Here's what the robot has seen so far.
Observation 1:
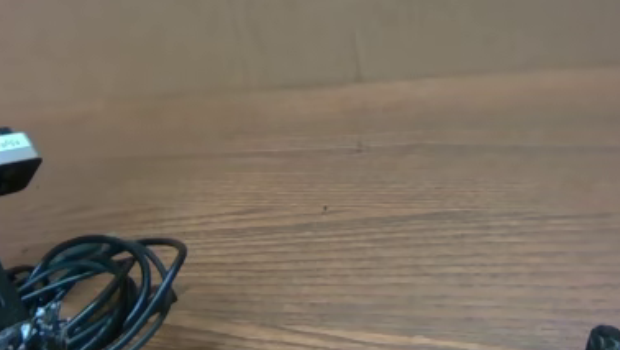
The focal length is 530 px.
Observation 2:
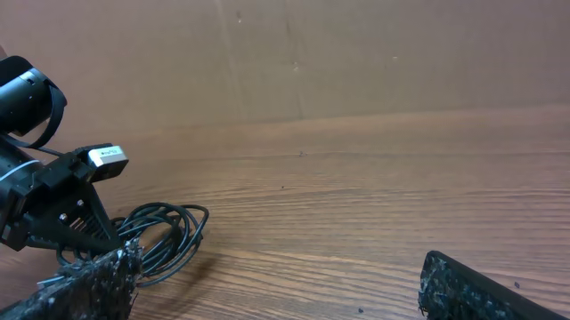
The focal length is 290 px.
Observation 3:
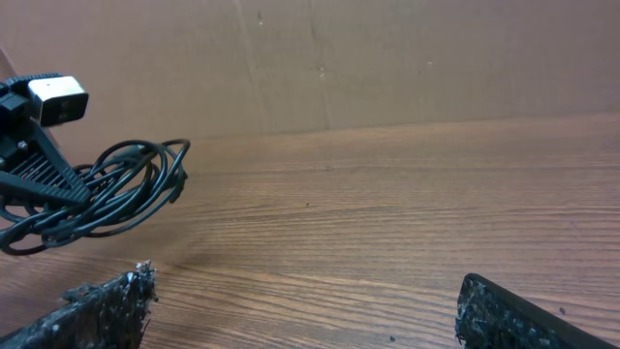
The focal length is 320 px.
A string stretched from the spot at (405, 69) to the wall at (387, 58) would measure 4 cm.
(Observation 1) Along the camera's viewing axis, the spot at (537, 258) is 34 cm out.
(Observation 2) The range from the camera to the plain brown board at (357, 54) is 55 cm.
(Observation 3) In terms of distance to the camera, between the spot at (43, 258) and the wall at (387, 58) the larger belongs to the wall at (387, 58).
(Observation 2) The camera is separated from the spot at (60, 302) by 6 cm.
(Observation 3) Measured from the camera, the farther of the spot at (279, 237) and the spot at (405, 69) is the spot at (405, 69).
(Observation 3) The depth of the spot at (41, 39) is 74 cm.
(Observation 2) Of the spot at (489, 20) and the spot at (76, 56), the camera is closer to the spot at (489, 20).
